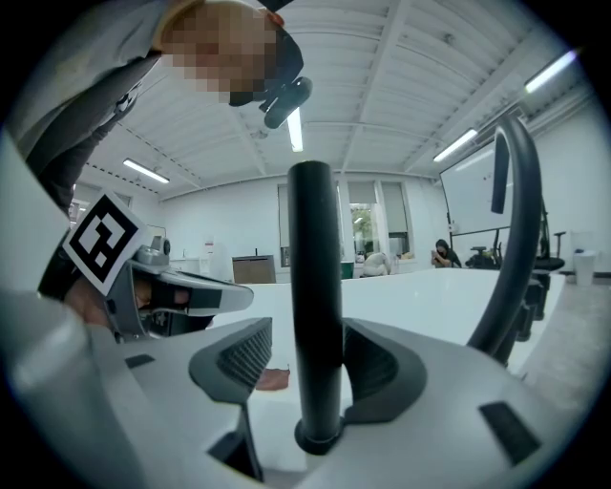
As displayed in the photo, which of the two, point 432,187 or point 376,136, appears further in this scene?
point 432,187

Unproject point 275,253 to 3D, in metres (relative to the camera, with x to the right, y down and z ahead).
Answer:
(-0.746, 0.187, 3.278)

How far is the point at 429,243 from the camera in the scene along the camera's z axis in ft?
10.169

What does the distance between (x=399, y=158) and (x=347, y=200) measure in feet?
5.448

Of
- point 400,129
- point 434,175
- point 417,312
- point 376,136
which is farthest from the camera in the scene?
point 434,175

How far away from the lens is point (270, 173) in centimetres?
309.2

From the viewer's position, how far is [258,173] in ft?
10.160

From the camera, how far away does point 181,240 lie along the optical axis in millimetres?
3175

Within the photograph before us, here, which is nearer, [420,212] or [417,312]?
[417,312]

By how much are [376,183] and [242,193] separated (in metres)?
3.373

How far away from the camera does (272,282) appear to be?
2763 millimetres

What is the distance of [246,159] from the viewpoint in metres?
2.659

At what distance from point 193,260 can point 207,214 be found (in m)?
1.209

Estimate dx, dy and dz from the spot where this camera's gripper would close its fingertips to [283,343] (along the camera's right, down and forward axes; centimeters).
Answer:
(-12.4, 46.5, 56.7)

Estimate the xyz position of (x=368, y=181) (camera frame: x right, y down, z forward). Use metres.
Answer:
(1.569, -1.631, 3.365)

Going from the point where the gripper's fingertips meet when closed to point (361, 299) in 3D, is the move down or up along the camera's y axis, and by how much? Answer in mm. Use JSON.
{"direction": "down", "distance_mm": 227}

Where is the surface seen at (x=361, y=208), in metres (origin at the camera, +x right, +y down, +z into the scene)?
(1.337, -0.919, 3.422)

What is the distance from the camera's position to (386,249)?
10.433 feet

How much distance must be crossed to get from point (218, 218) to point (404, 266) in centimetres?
473.9

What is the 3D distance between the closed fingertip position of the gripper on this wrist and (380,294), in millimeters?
740

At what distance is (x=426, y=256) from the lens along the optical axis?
3.083 m

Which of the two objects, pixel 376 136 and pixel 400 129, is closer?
pixel 400 129

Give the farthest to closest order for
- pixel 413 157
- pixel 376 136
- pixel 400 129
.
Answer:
pixel 413 157 > pixel 376 136 > pixel 400 129

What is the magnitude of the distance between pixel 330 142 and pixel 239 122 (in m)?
1.677

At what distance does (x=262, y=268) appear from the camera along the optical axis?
8.704 ft

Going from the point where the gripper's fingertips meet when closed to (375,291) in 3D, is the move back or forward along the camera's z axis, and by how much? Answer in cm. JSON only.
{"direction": "forward", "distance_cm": 59.8}

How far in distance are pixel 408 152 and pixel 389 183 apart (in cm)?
97.8
